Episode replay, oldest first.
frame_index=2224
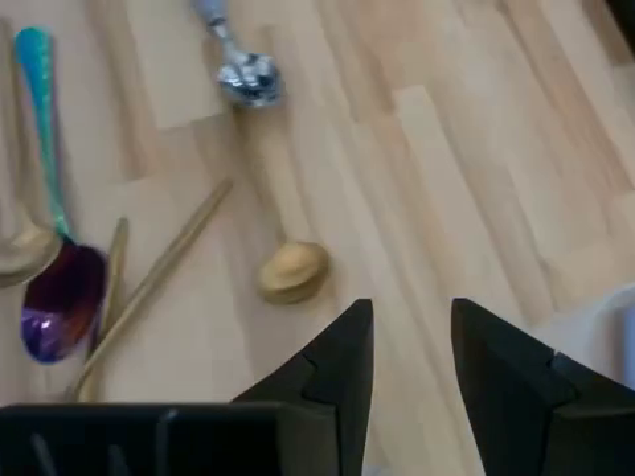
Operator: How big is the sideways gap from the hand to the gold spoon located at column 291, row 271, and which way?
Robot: left 5.6 cm
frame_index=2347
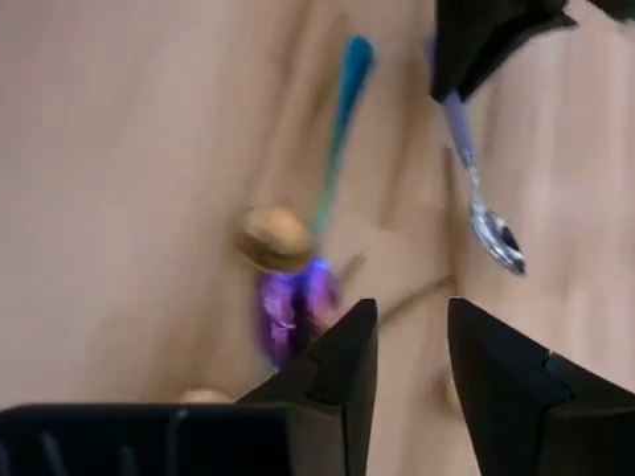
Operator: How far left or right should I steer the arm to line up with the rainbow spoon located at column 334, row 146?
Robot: left 3.6 cm
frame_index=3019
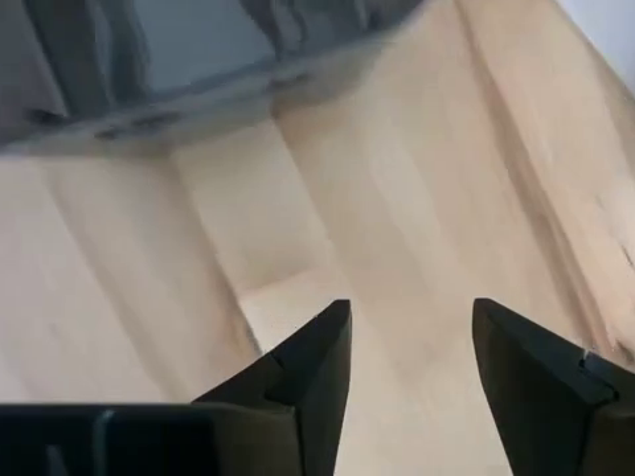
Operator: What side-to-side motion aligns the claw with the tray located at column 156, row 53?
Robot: left 9.5 cm
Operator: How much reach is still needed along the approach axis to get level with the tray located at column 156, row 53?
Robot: ~8.0 cm
